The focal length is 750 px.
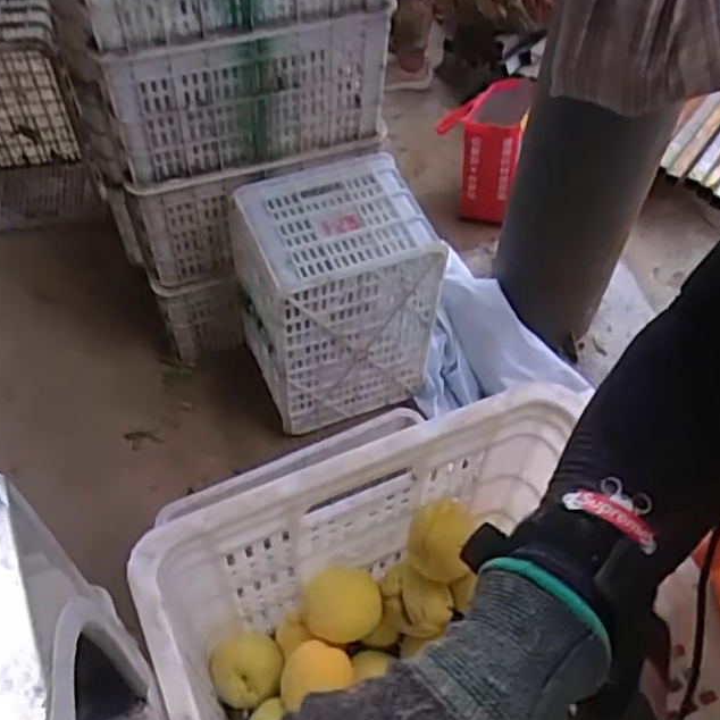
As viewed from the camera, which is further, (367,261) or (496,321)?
(496,321)

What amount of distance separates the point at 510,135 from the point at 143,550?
73.21 inches

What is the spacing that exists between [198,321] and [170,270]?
183 mm

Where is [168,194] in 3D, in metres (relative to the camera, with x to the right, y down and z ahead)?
(-0.381, -0.327, 1.503)

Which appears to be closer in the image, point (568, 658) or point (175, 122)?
point (568, 658)

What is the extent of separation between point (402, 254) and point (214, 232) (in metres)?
0.439

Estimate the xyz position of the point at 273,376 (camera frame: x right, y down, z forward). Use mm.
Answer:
(-201, 39, 1741)

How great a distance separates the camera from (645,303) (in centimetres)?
209.0

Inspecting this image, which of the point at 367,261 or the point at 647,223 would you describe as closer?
the point at 367,261

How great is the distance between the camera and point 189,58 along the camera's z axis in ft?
4.297

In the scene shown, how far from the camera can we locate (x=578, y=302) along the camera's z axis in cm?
189.9

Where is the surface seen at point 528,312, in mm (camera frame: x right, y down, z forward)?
(425, -118, 1911)

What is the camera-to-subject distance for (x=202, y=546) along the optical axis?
535 mm

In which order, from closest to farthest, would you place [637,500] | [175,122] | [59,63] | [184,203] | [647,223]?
[637,500], [175,122], [184,203], [59,63], [647,223]

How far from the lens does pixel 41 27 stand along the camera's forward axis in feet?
6.116

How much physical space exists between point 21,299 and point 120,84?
97.5 centimetres

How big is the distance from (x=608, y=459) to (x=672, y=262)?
201.1 cm

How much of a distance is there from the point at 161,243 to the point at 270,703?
1133 mm

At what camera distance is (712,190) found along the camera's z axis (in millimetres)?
2110

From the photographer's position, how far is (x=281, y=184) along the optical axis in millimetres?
1559

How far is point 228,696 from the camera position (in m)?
0.665

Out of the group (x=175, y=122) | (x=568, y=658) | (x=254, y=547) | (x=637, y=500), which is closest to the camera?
(x=568, y=658)

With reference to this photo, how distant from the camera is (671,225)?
2.268 metres
